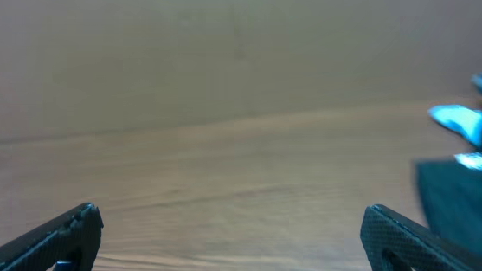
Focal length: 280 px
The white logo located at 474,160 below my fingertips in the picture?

no

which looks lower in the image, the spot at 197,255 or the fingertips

the spot at 197,255

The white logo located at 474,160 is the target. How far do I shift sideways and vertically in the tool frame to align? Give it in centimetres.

30 centimetres to the right / 12 centimetres down

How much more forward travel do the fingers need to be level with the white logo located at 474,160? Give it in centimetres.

22 centimetres

